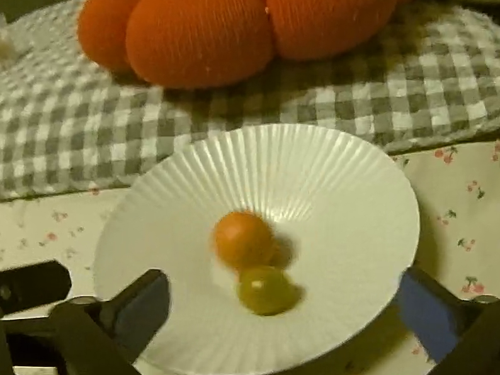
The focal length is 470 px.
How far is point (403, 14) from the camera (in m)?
0.465
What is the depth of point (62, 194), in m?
0.417
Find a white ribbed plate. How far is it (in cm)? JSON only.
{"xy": [332, 193], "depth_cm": 32.8}
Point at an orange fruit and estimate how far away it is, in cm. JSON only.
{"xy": [244, 241], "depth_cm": 29.4}
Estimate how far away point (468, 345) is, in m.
0.075
